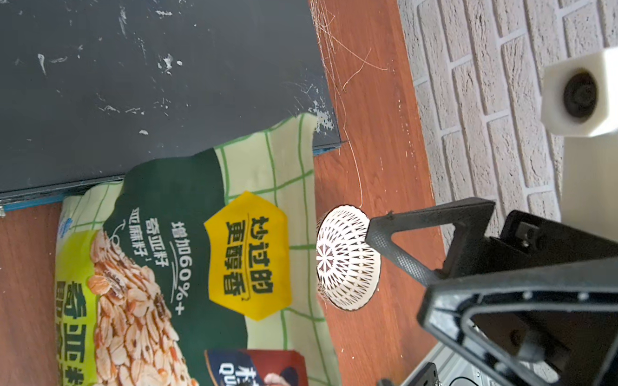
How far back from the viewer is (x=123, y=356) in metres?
0.153

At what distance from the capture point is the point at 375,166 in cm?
51.8

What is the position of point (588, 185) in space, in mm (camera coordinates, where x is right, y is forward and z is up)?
(134, 147, 3)

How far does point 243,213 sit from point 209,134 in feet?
0.540

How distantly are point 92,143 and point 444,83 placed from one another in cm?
64.7

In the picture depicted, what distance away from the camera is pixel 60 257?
19.9 cm

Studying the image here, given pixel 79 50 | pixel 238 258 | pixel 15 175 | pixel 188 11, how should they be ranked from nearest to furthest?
pixel 238 258 → pixel 15 175 → pixel 79 50 → pixel 188 11

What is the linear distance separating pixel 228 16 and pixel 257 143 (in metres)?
0.233

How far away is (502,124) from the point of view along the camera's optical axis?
0.594 m

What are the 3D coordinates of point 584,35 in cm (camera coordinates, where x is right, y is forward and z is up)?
(43.7, 49.9, 23.2)

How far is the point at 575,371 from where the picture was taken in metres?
0.110

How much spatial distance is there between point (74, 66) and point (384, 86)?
47.4 cm

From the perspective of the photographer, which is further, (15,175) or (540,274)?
(15,175)

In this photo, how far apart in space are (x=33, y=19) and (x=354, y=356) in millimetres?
446

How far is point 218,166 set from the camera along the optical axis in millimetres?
144

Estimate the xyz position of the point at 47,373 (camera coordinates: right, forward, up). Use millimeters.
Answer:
(-179, 212, -116)

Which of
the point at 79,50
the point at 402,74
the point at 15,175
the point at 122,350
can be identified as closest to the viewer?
the point at 122,350

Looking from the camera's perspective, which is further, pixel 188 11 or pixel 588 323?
pixel 188 11

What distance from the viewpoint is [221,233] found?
139 millimetres

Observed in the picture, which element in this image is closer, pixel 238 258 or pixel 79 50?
pixel 238 258

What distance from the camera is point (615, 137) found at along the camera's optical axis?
0.437ft

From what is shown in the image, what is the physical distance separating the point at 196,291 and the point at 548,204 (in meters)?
0.636

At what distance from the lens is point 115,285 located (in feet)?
0.529
